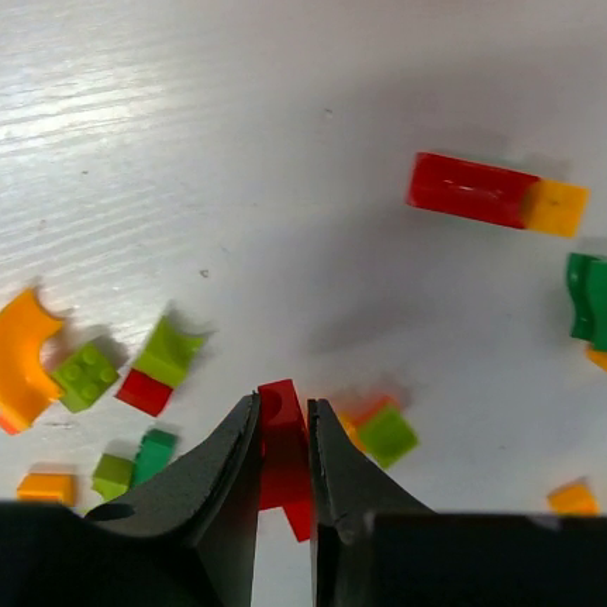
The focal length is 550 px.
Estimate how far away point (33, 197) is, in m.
0.170
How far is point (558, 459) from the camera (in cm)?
22.7
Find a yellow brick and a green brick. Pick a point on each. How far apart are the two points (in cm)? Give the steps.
Yellow brick: at (555, 204), depth ≈ 16.9 cm
Green brick: at (86, 373), depth ≈ 17.8 cm
Offset in the image plane ≈ 15.7 cm
Depth offset = 17.8 − 16.9 = 0.9 cm
Distance = √(offset in the image plane² + depth offset²) = √(15.7² + 0.9²) = 15.7 cm
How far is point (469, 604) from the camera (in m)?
0.030
